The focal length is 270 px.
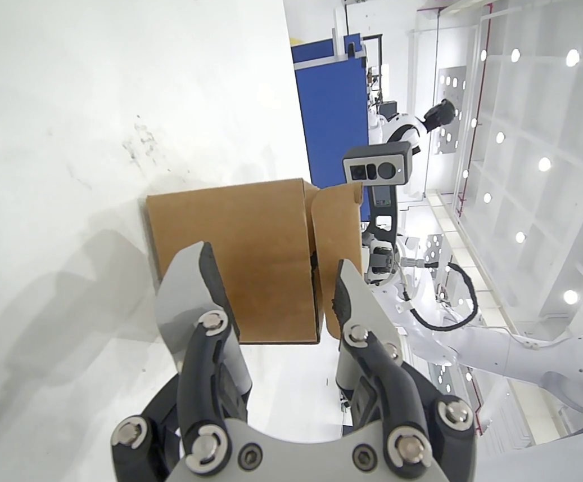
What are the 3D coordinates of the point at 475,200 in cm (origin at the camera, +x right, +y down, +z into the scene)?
(483.5, -108.4, 683.6)

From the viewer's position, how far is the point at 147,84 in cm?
15.3

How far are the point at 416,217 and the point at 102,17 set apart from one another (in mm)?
7788

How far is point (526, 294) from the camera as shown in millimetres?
5452

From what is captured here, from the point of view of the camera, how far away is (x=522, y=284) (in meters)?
5.59

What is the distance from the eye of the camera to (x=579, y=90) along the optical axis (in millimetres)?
4015

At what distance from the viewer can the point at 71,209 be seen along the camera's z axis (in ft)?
0.35

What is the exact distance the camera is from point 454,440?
5.9 cm

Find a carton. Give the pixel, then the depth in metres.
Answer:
(232, 248), 0.136 metres

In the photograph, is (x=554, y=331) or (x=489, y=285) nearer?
(x=554, y=331)

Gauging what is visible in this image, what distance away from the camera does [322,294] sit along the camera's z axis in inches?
5.66

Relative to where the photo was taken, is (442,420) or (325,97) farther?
(325,97)

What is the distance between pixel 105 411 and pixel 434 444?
0.13m

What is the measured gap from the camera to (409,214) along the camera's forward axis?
7152mm

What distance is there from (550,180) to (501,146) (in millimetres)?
1522

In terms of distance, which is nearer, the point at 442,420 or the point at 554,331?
the point at 442,420

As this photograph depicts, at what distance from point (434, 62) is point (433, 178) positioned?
2673 millimetres

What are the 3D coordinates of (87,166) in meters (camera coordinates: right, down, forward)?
(-0.085, -0.031, 0.116)
